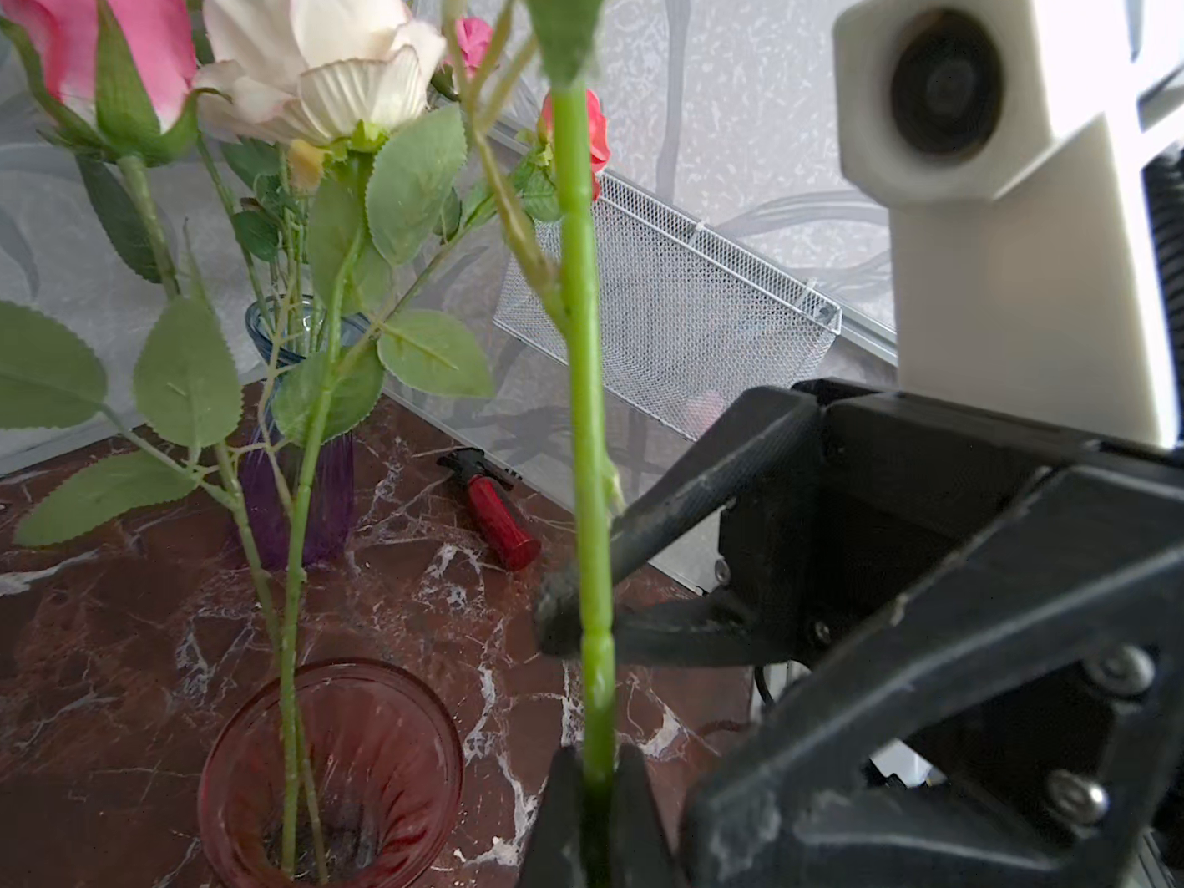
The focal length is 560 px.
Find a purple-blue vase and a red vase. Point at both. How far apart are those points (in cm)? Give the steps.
Purple-blue vase: at (330, 523), depth ≈ 53.9 cm
Red vase: at (385, 745), depth ≈ 26.9 cm
Offset across the image ≈ 17.2 cm
Depth offset = 53.9 − 26.9 = 27.0 cm
Straight-line distance = √(offset across the image² + depth offset²) = √(17.2² + 27.0²) = 32.0 cm
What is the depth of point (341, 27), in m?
0.192
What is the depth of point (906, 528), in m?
0.120
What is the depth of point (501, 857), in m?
0.427
